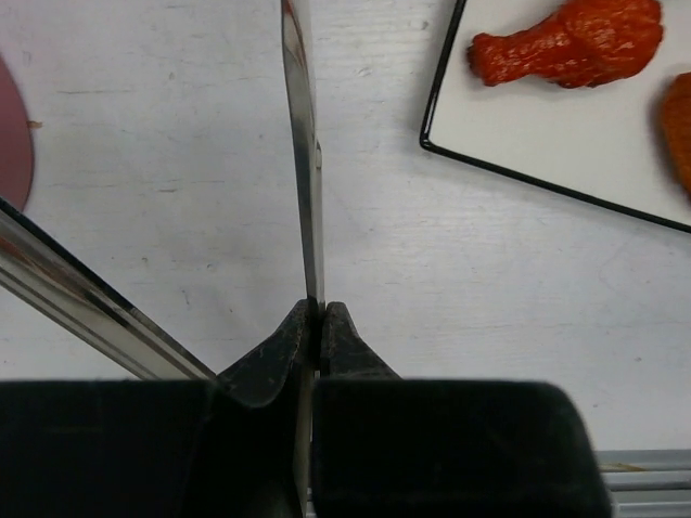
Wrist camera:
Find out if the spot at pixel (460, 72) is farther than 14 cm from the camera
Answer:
yes
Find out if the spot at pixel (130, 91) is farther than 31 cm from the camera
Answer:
no
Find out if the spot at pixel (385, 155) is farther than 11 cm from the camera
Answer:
yes
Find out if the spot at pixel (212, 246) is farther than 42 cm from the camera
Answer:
no
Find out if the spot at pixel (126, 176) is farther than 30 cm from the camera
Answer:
no
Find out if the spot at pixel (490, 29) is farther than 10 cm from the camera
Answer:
yes
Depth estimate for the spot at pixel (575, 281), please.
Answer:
Roughly 23.1 cm.
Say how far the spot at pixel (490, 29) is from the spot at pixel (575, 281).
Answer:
It comes to 13.6 cm.
